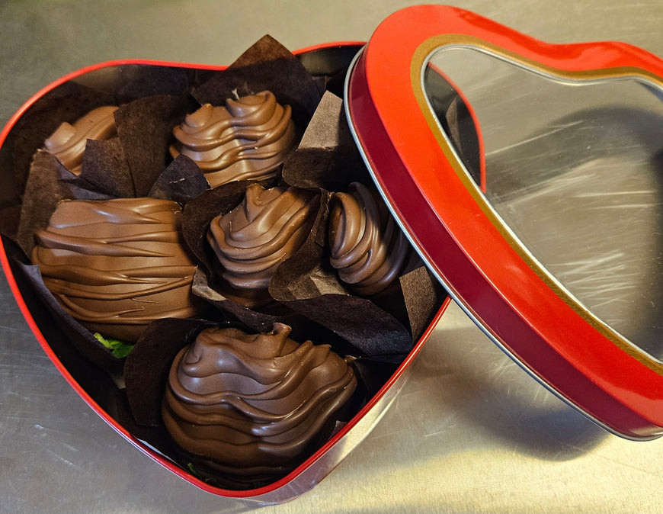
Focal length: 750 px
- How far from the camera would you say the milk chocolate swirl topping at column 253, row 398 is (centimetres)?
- 22.9 cm
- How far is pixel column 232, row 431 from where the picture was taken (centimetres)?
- 23.0 cm
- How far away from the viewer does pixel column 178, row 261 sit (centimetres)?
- 25.5 cm
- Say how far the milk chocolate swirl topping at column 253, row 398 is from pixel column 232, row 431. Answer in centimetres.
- 1.3 cm
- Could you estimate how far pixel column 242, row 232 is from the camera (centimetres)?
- 24.6 cm
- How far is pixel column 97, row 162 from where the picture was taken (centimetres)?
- 25.9 cm
